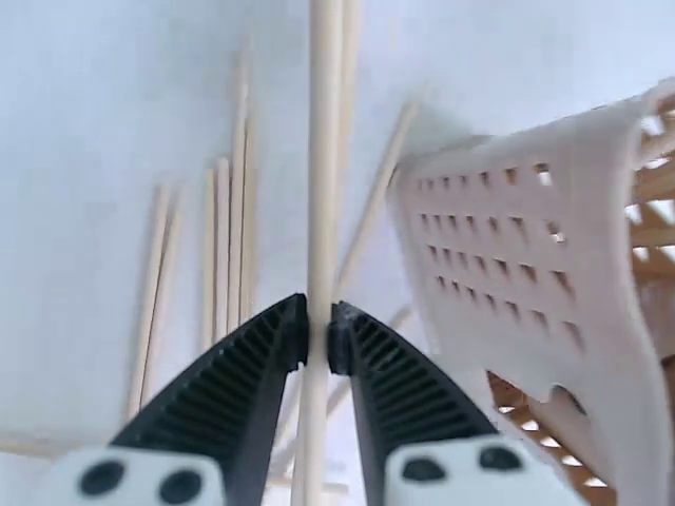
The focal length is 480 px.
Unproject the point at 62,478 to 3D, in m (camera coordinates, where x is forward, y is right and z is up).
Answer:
(0.072, -0.040, -0.035)

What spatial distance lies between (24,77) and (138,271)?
0.10m

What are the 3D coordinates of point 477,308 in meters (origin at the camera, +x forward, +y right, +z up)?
(0.202, 0.061, -0.026)

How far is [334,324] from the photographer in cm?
12.7

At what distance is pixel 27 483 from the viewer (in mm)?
231

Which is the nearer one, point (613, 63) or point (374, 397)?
point (374, 397)

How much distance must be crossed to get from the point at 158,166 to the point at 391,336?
0.548 ft

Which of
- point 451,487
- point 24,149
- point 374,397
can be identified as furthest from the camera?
point 24,149

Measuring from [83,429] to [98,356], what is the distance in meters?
0.04

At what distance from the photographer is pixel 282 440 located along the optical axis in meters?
0.26

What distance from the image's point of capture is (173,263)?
0.24m

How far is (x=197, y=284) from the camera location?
0.24m

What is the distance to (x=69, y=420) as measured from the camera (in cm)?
23.4

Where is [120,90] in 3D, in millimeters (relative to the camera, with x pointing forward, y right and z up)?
(229, -100, 74)

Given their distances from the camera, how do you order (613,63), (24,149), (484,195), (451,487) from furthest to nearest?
(613,63)
(24,149)
(484,195)
(451,487)

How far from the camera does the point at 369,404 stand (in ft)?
0.31

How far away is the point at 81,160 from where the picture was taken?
0.23 metres

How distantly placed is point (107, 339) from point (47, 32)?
0.15 meters

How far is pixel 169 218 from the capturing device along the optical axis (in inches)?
9.34

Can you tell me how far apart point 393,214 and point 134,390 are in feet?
0.53

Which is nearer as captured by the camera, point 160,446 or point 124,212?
point 160,446

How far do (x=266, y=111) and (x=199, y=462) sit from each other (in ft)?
0.65

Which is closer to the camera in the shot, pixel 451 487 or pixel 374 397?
pixel 451 487
